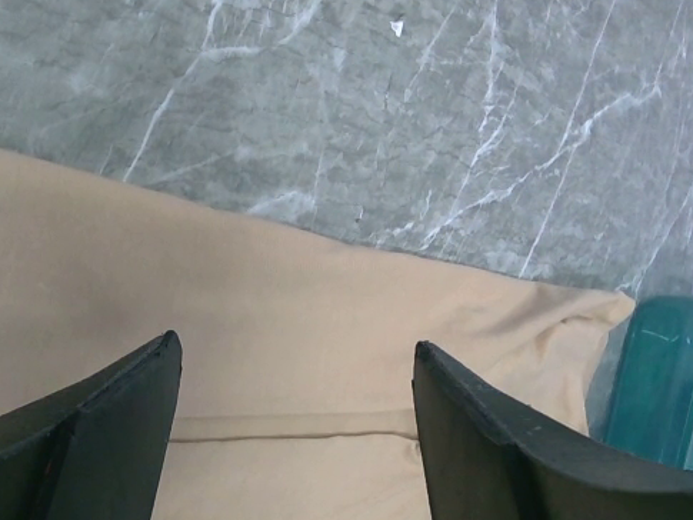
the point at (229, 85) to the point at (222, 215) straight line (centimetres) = 6
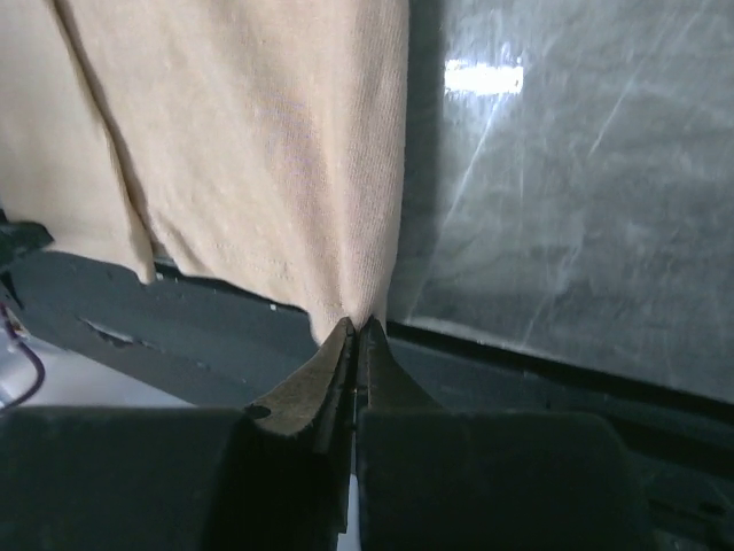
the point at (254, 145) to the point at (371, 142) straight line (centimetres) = 5
